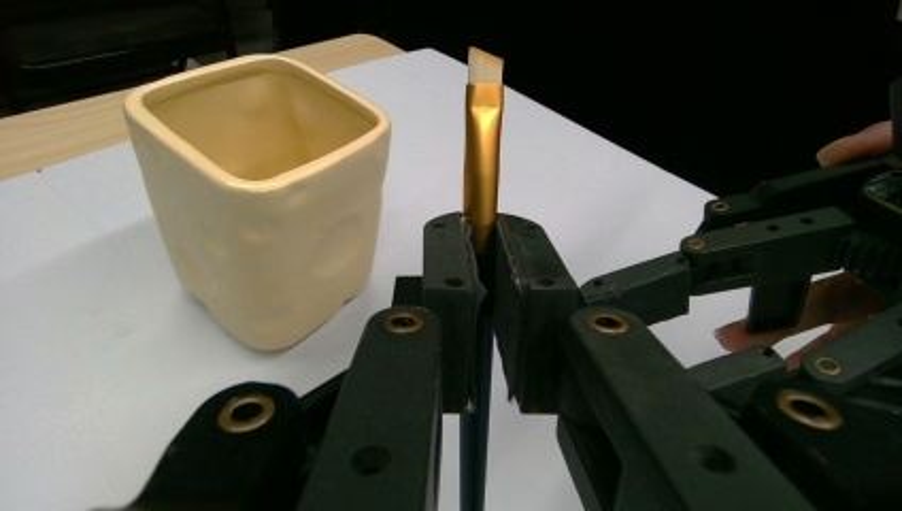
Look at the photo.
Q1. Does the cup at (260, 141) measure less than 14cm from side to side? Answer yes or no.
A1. yes

